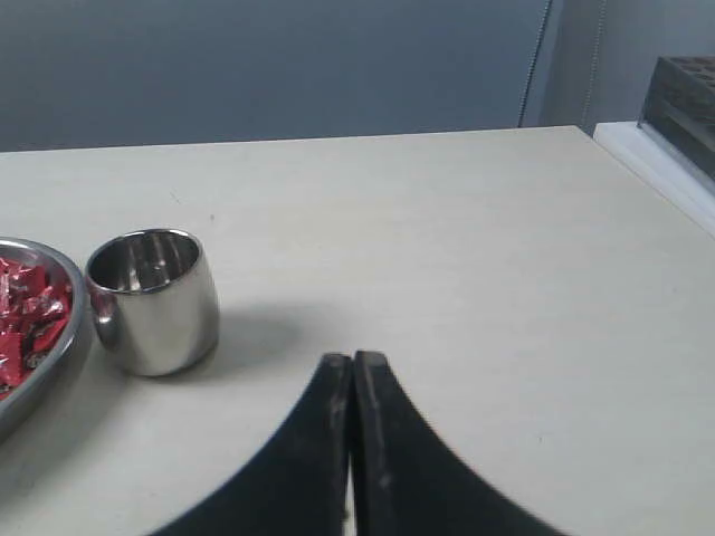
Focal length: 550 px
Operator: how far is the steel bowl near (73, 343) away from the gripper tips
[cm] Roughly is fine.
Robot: 27
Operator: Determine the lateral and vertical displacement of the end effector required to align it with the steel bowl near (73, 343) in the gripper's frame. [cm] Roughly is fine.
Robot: left by 17, down by 10
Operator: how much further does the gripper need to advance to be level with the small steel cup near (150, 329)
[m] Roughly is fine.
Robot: 0.19
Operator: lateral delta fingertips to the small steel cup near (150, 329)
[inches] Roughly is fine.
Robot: left by 5
